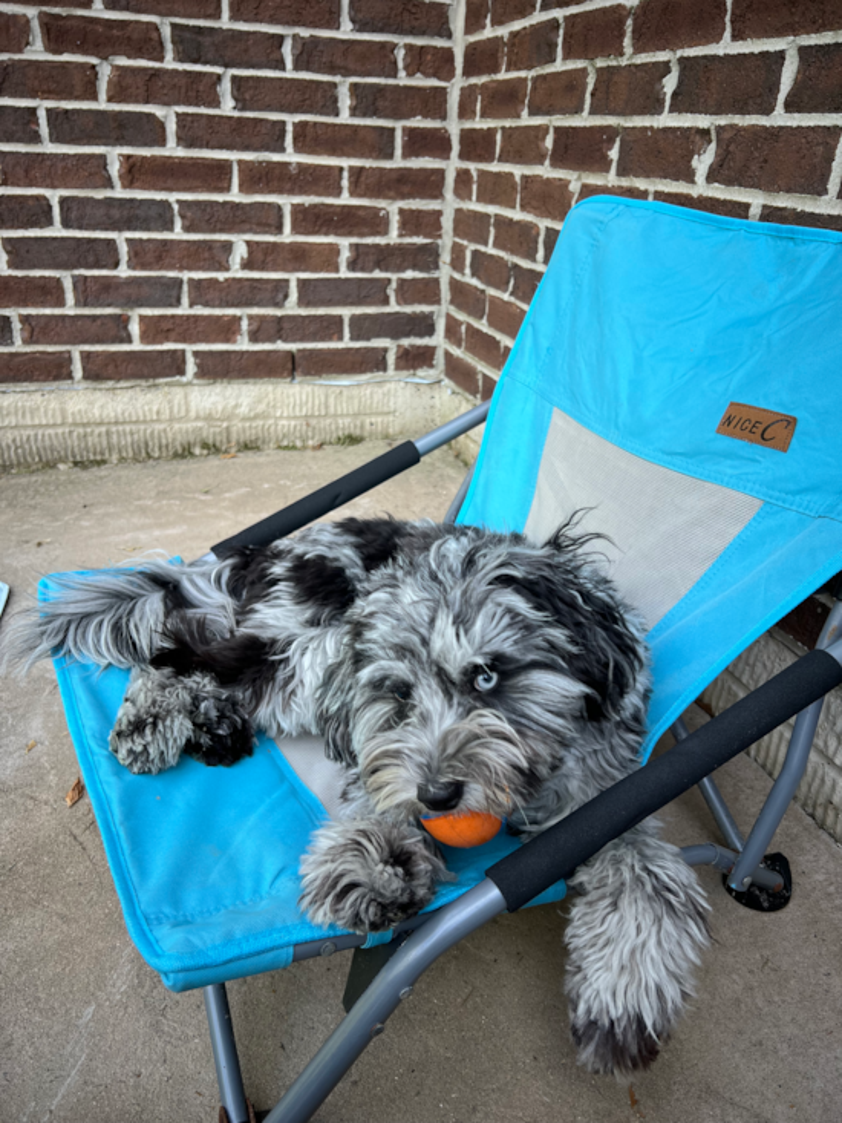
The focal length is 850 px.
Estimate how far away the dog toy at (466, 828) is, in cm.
66.2
